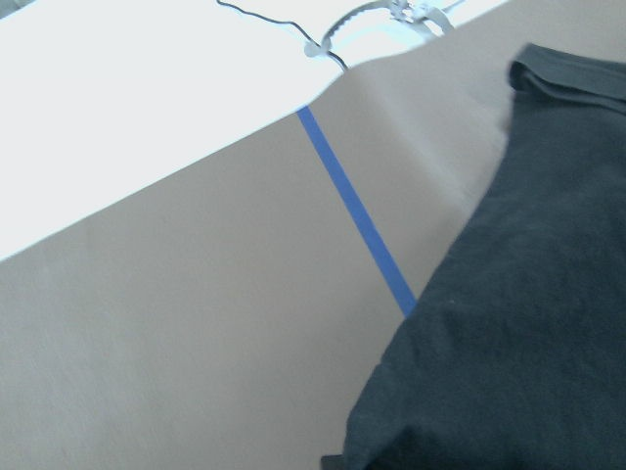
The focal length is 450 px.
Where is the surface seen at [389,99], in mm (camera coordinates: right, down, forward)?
(56, -101, 331)

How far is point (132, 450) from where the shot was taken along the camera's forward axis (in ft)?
0.856

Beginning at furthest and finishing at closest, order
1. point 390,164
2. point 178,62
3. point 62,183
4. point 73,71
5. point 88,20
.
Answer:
point 88,20 → point 73,71 → point 178,62 → point 62,183 → point 390,164

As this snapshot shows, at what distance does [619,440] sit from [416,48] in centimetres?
28.5

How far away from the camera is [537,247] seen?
0.751 ft

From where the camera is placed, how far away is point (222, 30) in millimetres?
620

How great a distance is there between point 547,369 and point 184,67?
563 mm

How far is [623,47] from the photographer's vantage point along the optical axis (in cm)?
29.8

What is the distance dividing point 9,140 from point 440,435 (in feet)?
2.258

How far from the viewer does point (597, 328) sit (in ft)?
0.680

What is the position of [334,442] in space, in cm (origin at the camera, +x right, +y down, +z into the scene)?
(1.0, 10.4, 23.2)

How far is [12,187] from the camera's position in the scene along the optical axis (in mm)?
578

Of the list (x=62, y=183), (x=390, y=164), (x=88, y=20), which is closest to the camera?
(x=390, y=164)

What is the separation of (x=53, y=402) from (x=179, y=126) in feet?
1.147

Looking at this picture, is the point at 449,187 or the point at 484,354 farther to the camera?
the point at 449,187

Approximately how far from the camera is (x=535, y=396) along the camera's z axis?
0.636 feet

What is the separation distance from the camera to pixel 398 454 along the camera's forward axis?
0.588ft

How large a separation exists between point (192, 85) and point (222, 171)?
0.943 feet

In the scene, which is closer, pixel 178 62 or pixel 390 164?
pixel 390 164

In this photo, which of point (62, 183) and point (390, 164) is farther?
point (62, 183)

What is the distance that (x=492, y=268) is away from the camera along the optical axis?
23.1 centimetres

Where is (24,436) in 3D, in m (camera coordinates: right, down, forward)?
(-0.182, 0.125, 0.285)

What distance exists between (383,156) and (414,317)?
0.414ft
